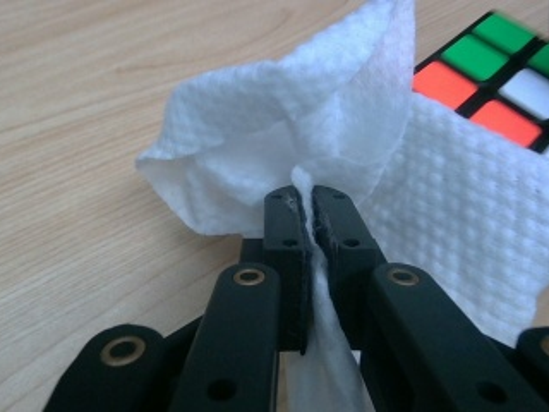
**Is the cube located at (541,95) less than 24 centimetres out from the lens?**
Yes

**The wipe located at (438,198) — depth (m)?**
~0.082 metres

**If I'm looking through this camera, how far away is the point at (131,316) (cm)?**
~11.7 centimetres

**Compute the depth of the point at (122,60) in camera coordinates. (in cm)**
~17.4 centimetres

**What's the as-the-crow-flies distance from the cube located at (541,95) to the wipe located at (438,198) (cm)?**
~4.8 centimetres

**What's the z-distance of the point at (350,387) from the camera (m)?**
~0.070 metres

